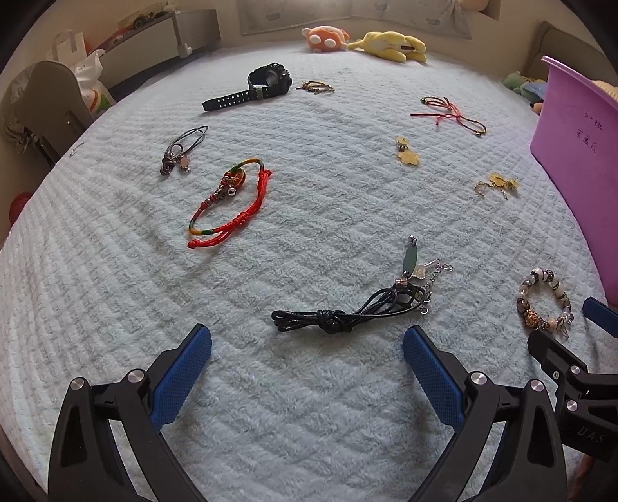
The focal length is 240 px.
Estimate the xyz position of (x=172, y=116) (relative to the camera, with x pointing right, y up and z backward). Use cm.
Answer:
(-22.1, 22.0, -29.9)

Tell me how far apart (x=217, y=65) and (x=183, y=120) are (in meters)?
0.454

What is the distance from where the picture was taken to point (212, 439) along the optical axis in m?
0.080

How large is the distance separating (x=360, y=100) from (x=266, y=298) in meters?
0.298

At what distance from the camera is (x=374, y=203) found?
162 mm

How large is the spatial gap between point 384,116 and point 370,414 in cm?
29.1

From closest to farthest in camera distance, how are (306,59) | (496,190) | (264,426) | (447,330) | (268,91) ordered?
(264,426)
(447,330)
(496,190)
(268,91)
(306,59)

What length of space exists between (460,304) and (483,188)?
0.420 feet

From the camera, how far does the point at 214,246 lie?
0.144 metres

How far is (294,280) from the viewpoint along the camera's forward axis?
0.422 feet

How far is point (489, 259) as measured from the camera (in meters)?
0.133

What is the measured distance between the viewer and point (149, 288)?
0.127 meters

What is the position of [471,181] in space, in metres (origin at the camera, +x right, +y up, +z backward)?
(0.149, 0.065, -0.178)

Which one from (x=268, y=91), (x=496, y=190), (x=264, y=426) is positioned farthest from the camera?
(x=268, y=91)

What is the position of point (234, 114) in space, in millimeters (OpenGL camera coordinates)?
(-97, 179, -267)

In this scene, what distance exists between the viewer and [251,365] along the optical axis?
10.3 centimetres

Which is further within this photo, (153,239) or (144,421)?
(153,239)

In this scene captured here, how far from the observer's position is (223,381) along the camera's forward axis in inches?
3.85

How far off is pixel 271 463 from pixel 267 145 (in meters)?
0.238

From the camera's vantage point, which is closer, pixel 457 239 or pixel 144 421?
pixel 144 421

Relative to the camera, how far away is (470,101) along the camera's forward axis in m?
0.343

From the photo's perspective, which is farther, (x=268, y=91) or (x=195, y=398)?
(x=268, y=91)

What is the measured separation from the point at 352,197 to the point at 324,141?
3.15 inches
